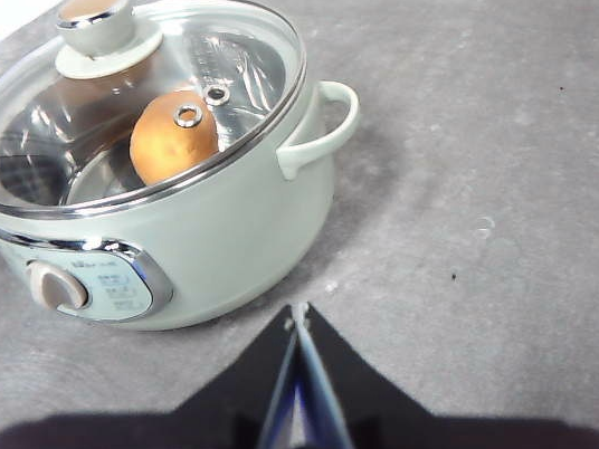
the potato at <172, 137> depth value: 0.351 m.
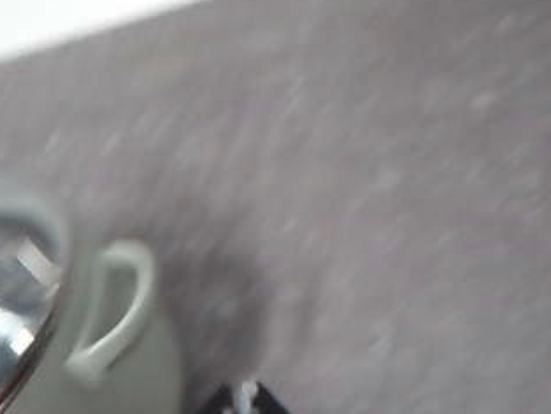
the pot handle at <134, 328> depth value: 0.355 m.
